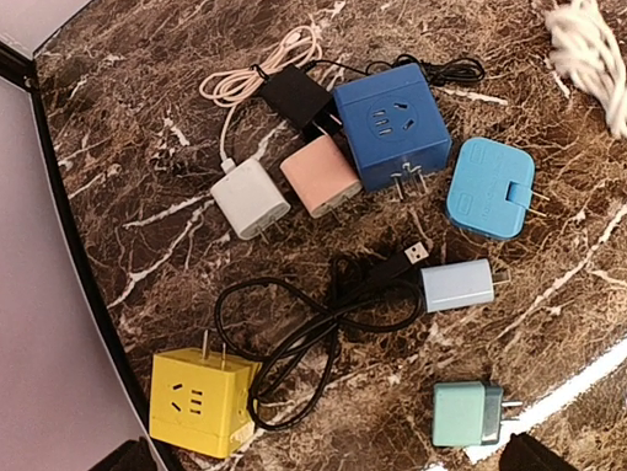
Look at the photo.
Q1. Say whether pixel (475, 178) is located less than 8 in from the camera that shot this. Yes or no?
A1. no

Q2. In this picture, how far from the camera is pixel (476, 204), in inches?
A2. 10.5 in

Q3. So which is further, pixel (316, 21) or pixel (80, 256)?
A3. pixel (80, 256)

